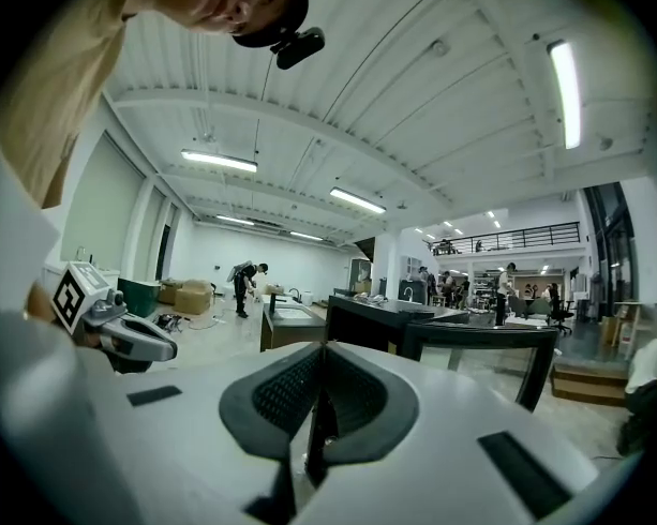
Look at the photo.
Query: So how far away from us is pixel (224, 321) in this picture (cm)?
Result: 276.6 centimeters
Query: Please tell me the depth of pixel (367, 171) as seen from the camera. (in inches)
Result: 91.8 inches
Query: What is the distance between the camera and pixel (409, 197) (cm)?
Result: 282.9 centimeters
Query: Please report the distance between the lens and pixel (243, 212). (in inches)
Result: 167.1 inches
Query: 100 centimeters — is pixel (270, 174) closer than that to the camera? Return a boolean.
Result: false
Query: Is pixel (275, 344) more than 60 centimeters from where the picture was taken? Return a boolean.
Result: true
